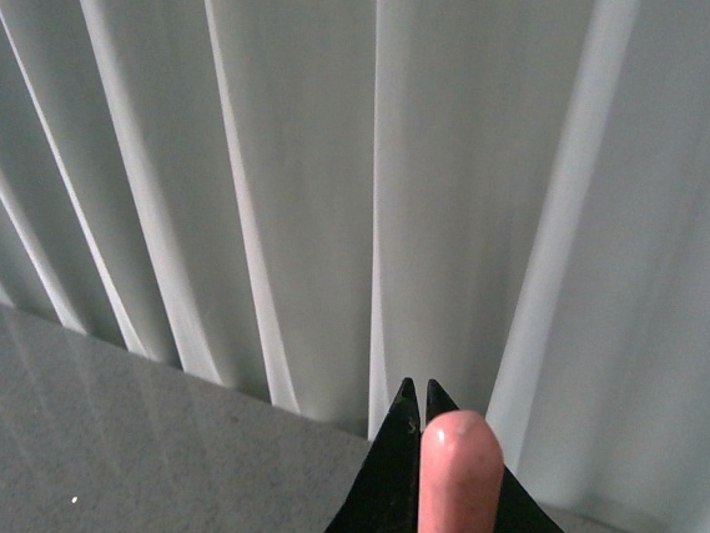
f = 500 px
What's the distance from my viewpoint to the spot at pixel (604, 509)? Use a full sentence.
Relative to the camera, the spot at pixel (604, 509) sits at a depth of 47.3 cm.
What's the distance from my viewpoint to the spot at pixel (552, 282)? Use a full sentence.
Relative to the camera, the spot at pixel (552, 282) sits at a depth of 34.9 cm.
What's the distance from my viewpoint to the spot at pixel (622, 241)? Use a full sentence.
Relative to the camera, the spot at pixel (622, 241) sits at a depth of 32.7 cm.
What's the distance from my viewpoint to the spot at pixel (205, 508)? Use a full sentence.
Relative to the camera, the spot at pixel (205, 508) sits at a depth of 50.4 cm.
